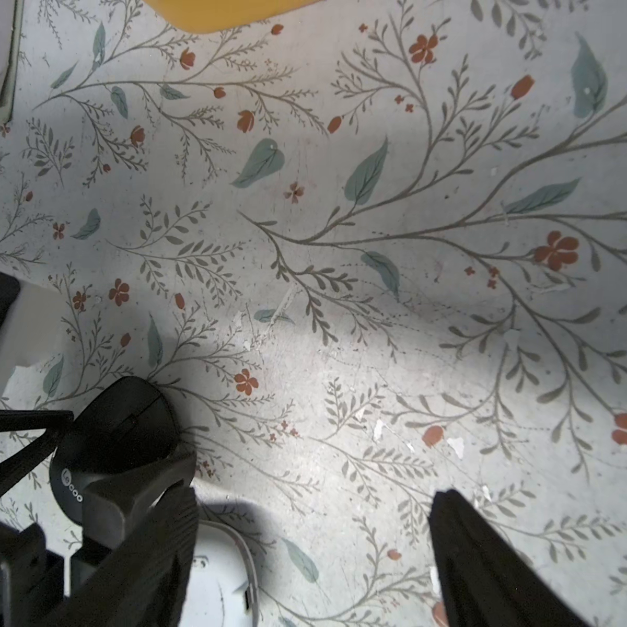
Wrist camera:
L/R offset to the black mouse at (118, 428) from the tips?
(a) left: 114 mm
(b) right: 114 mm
a

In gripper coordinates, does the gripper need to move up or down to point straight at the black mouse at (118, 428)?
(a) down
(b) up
a

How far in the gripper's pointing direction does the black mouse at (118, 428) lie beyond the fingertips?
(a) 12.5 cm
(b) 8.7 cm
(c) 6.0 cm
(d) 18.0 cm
b

